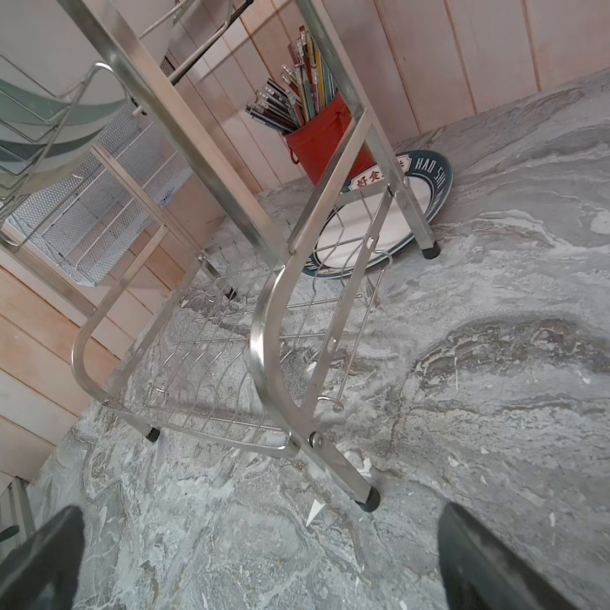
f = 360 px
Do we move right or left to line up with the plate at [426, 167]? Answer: right
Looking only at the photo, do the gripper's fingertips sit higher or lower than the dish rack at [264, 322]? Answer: lower
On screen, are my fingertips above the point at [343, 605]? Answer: yes
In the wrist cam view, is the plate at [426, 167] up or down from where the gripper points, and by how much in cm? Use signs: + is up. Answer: 4.4
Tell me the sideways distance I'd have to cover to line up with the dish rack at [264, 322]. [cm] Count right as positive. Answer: 0.5
